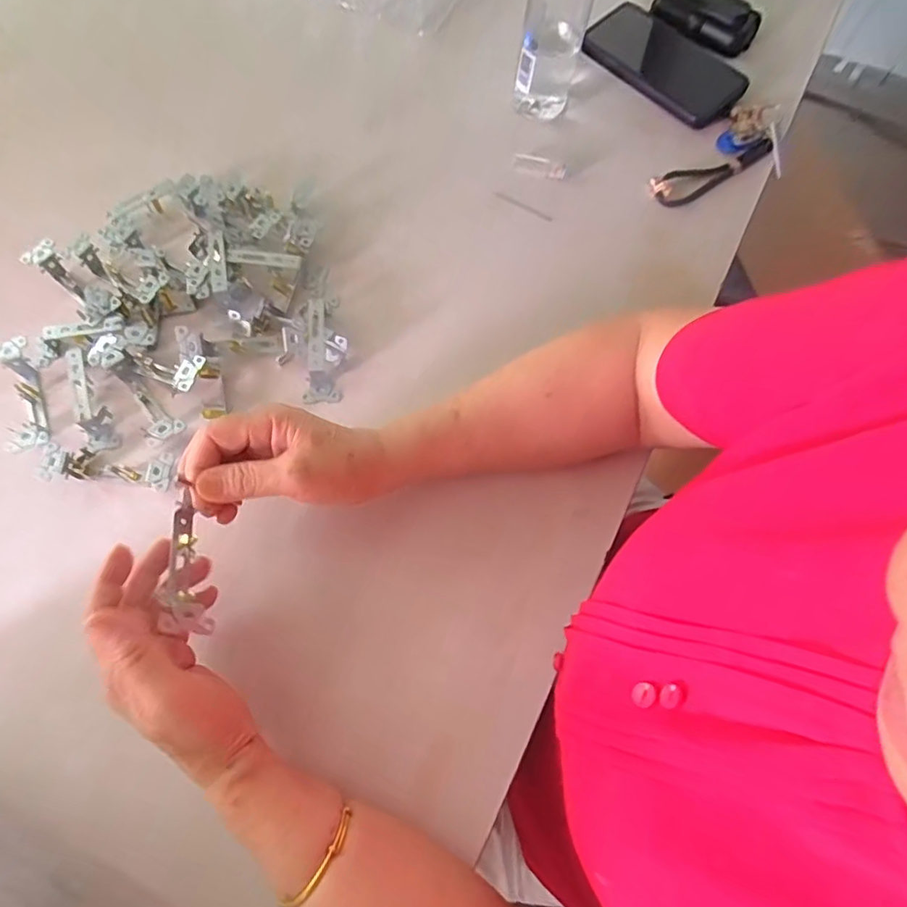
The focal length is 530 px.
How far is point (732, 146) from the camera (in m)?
0.496
